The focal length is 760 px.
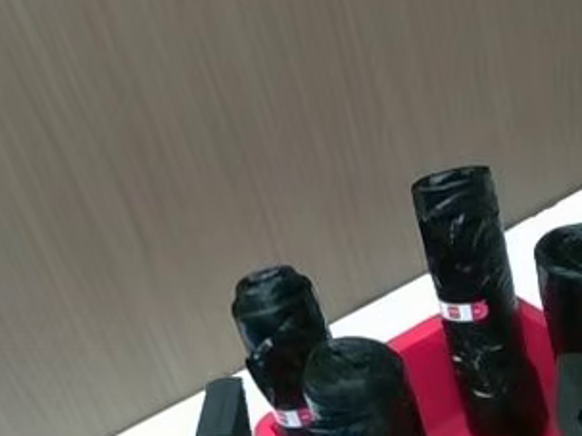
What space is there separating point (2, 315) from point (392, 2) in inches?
14.14

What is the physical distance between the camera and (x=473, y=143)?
0.645 metres

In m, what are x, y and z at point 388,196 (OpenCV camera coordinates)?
(0.082, -0.018, 0.628)

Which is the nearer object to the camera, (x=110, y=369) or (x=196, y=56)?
(x=196, y=56)

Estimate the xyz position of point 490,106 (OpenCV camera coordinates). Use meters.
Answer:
(0.174, -0.097, 0.640)

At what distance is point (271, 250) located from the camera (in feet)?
1.968

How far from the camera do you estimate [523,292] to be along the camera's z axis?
1.935ft

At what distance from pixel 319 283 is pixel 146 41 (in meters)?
0.238

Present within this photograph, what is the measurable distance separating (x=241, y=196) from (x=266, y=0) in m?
0.146

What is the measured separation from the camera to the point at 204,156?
21.93 inches

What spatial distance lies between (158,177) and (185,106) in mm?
54

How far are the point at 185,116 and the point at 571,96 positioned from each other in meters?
0.360

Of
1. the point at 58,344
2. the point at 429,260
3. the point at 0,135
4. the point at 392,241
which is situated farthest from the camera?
the point at 392,241

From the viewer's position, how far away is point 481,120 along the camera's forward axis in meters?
0.640

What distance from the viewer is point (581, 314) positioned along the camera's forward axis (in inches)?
12.24

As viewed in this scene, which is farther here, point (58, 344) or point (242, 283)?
point (58, 344)

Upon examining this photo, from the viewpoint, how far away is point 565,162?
0.692 metres

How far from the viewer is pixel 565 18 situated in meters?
0.644

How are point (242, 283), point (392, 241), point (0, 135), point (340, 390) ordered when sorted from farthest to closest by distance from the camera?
1. point (392, 241)
2. point (0, 135)
3. point (242, 283)
4. point (340, 390)

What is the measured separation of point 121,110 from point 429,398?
278 millimetres

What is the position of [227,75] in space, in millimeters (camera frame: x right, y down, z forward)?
(-45, -103, 545)

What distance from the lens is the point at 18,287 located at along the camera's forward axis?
535mm

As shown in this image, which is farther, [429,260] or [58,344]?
[58,344]
